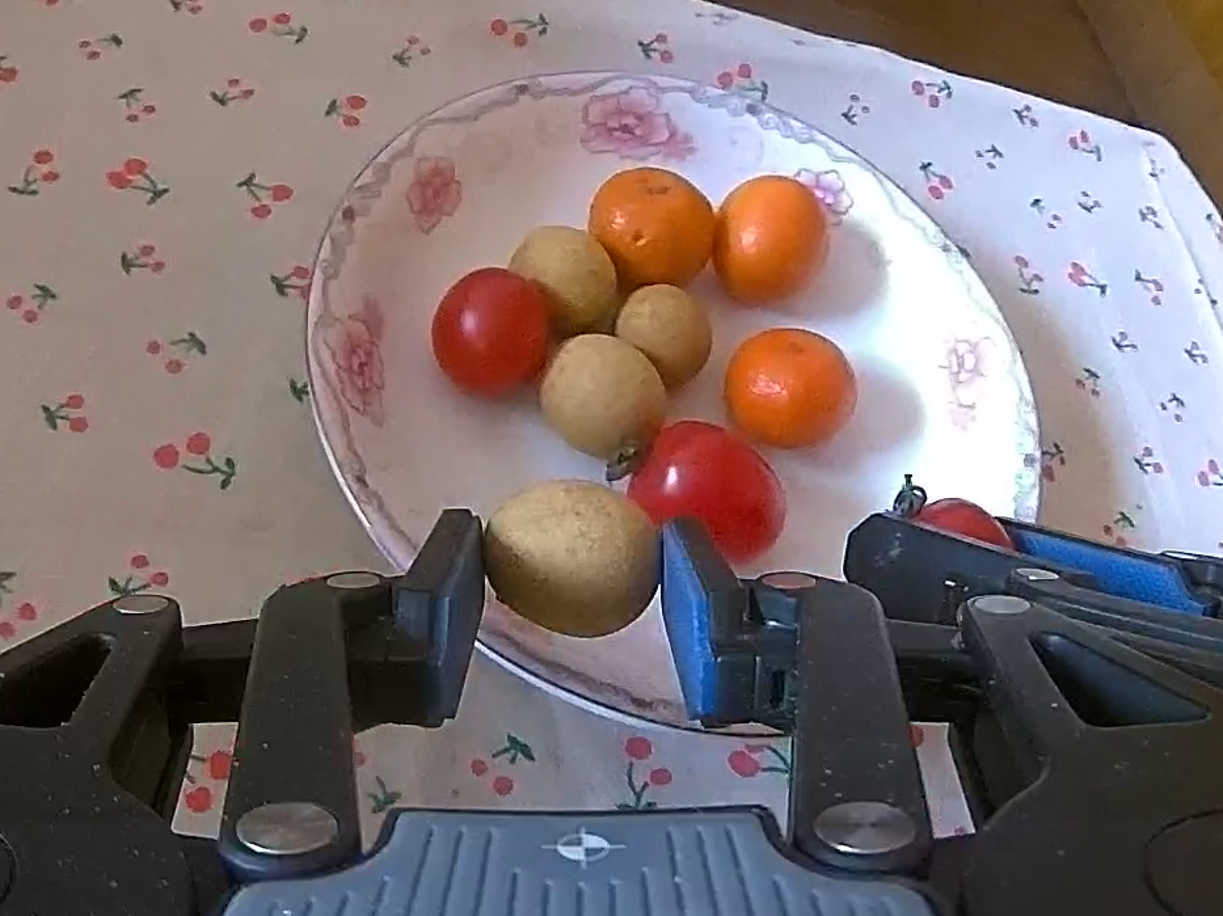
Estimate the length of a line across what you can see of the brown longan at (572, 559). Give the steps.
Physical size: about 2.4 cm
Endpoints: (572, 481), (572, 636)
Size in pixels = 636 - 481 = 155 px
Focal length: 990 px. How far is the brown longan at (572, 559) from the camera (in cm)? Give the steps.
Depth = focal length * physical size / size in pixels = 990 * 2.4 / 155 = 15.3 cm
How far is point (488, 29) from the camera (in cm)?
31.3
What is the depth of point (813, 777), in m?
0.07
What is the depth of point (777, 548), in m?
0.23
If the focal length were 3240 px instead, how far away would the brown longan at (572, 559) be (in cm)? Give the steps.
Depth = focal length * physical size / size in pixels = 3240 * 2.4 / 155 = 50.2 cm
